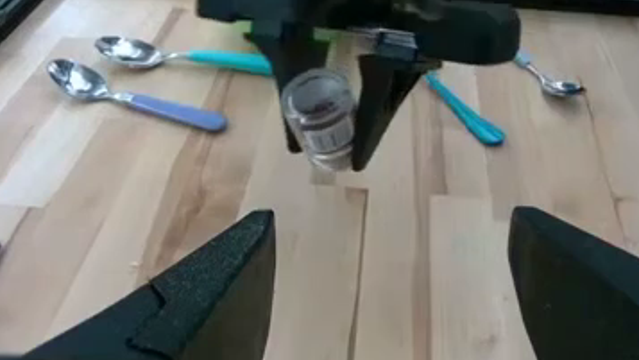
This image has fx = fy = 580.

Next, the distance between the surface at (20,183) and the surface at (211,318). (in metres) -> 0.406 metres
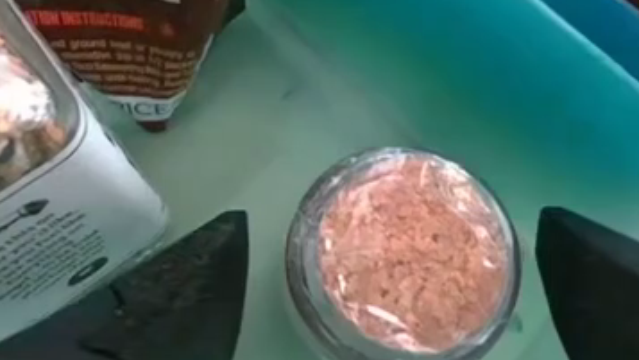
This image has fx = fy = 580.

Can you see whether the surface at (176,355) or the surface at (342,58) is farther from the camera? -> the surface at (342,58)
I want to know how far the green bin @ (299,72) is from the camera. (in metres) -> 0.158 metres
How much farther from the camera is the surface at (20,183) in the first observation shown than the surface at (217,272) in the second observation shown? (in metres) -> 0.335 metres
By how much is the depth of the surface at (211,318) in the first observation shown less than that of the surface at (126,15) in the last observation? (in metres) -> 0.041 metres
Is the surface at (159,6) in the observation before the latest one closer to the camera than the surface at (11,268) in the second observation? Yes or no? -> no
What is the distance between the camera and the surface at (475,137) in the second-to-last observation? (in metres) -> 0.457 metres
